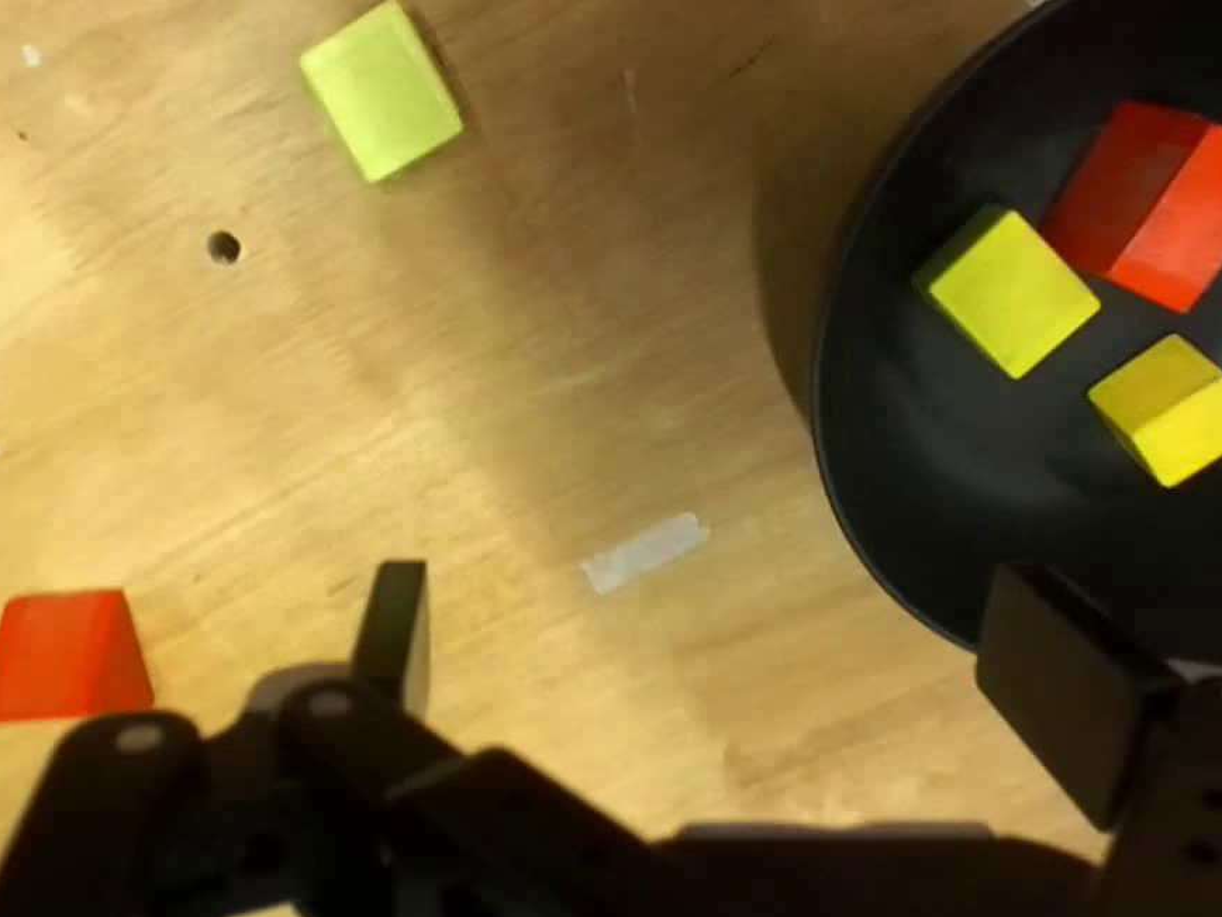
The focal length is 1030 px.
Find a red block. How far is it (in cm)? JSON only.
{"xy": [1197, 220], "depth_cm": 24.9}
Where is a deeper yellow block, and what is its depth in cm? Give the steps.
Location: (1173, 416)
Endpoints: (1138, 357), (1210, 464)
Apparent size = sqrt((1210 - 1138)**2 + (464 - 357)**2) = 129 px
True size ~ 3.5 cm
Depth = focal length * true size / apparent size = 1030 * 3.5 / 129 = 27.9 cm
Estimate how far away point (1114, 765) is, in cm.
12.7
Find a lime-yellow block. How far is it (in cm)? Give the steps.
Location: (1011, 297)
Endpoints: (958, 241), (1058, 346)
Apparent size = sqrt((1058 - 958)**2 + (346 - 241)**2) = 145 px
True size ~ 3.9 cm
Depth = focal length * true size / apparent size = 1030 * 3.9 / 145 = 27.7 cm
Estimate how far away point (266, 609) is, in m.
0.34
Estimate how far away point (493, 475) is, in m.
0.32
